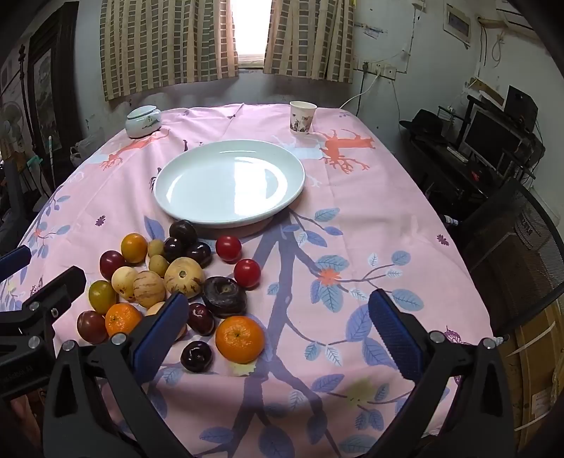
Tell me the distance between the white plate at (x=229, y=183) and the surface at (x=406, y=343). In metres, please. Roughly 0.352 m.
Need depth of the red tomato at (x=247, y=273) from the camera. In metres, please. 0.225 m or so.
Report the depth value at the white plate at (x=229, y=183). In metres, please. 0.365 m or so.
How far from the camera would you say the pink tablecloth at (x=370, y=218) is, in metres? Roughly 0.315 m from the viewpoint.
the depth at the surface at (x=259, y=320), in metres? Its depth is about 0.211 m.
What depth does the camera see the surface at (x=302, y=220) at, in metres? The depth is 0.316 m.
Tell me the distance from the camera to the surface at (x=406, y=343). In metres, please. Around 0.064 m.
